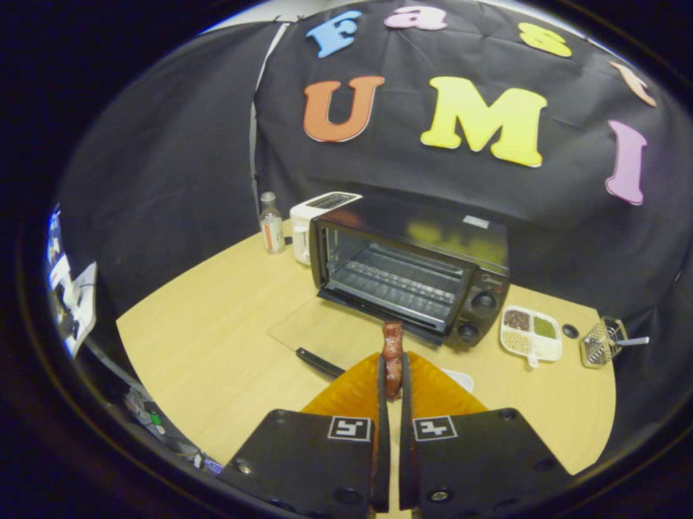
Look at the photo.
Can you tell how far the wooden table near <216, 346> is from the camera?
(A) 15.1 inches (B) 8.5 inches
(A)
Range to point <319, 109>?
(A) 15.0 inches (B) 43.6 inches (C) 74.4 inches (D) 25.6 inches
(D)
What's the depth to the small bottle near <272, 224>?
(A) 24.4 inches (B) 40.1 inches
(A)
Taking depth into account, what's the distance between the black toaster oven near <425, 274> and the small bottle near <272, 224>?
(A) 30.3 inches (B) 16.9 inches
(B)
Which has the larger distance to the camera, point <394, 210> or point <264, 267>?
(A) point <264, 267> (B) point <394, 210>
(A)
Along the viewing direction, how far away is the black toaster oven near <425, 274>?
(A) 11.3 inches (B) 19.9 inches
(B)
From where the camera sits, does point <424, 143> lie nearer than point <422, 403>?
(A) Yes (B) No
(B)
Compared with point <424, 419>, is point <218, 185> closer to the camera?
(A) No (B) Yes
(A)
